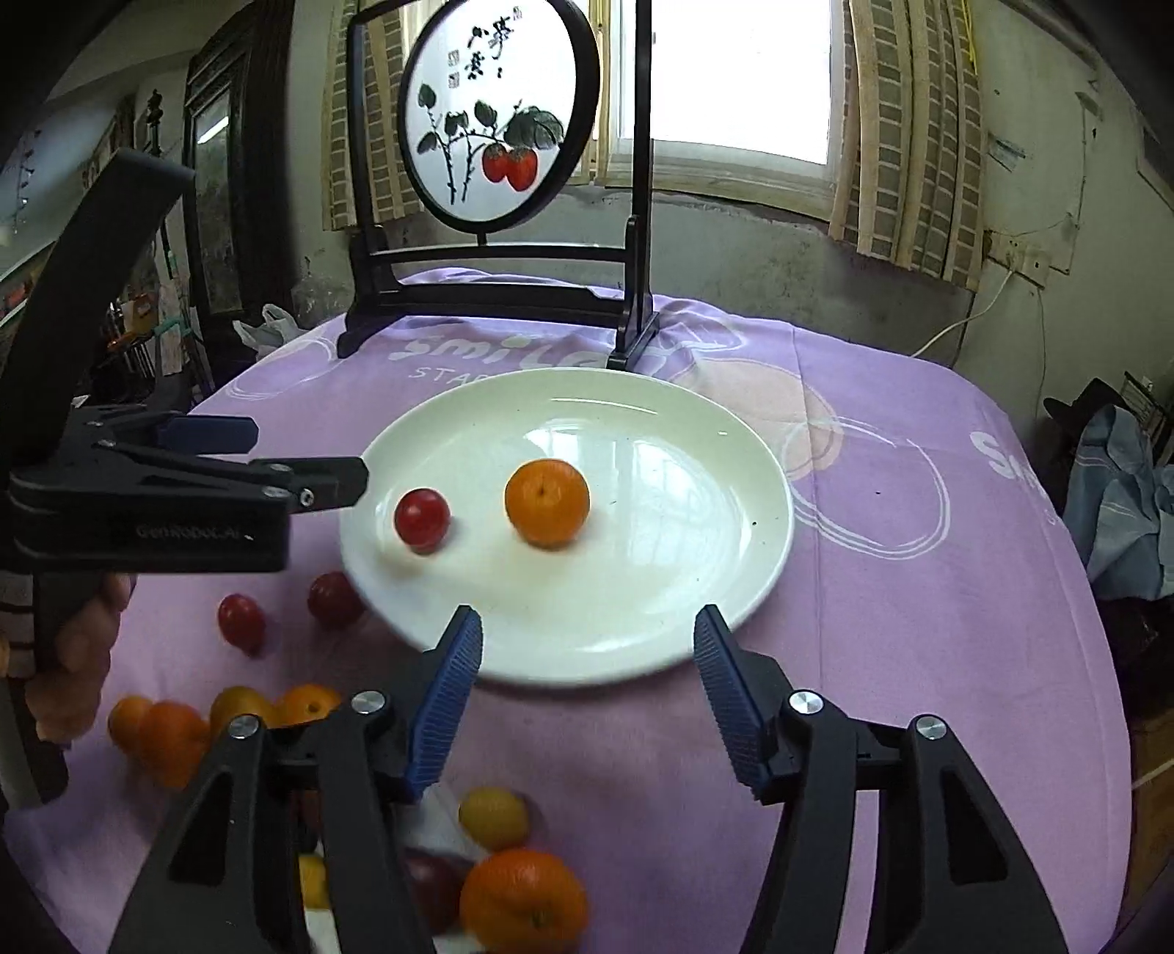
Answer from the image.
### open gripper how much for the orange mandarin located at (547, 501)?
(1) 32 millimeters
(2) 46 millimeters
2

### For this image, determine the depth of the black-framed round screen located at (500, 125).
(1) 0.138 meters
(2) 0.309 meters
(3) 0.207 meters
2

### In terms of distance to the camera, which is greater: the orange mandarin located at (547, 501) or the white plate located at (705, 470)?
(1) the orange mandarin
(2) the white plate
2

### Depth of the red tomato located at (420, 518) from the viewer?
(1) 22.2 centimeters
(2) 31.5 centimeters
1

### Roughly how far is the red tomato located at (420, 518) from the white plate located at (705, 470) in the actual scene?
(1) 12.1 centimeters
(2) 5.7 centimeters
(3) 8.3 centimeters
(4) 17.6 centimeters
4

